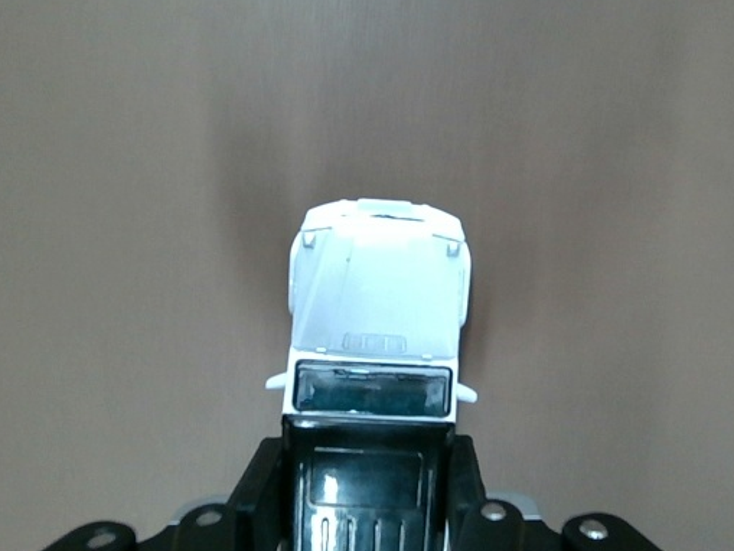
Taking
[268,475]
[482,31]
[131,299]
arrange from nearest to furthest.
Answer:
1. [268,475]
2. [482,31]
3. [131,299]

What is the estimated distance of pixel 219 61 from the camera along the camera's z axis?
169 mm

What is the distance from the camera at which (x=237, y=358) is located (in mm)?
189

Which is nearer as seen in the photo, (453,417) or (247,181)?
(453,417)

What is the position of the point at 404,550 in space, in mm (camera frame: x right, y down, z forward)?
(10, 70, 143)

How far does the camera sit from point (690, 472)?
190mm

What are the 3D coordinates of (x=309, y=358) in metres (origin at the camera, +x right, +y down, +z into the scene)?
(-0.015, 0.022, 0.151)

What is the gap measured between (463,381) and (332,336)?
5.8 cm

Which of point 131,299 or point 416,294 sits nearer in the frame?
point 416,294

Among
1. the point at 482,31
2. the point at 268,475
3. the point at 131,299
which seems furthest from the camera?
the point at 131,299

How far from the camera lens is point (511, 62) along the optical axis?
16.4 centimetres

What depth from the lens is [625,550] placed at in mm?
100

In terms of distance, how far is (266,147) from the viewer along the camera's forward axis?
0.570 ft

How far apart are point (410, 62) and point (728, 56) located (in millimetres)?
98

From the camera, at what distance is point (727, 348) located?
0.180 meters

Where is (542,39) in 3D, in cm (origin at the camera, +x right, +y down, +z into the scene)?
(5.3, -7.1, 16.3)

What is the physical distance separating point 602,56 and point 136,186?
5.88 inches

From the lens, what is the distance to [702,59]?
161mm

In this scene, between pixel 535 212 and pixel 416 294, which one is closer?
pixel 416 294

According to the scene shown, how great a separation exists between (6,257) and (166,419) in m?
0.073

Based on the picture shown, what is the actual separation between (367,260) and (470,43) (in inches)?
2.90

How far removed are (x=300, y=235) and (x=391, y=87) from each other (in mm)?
54

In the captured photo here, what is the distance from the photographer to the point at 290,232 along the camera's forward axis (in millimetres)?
179
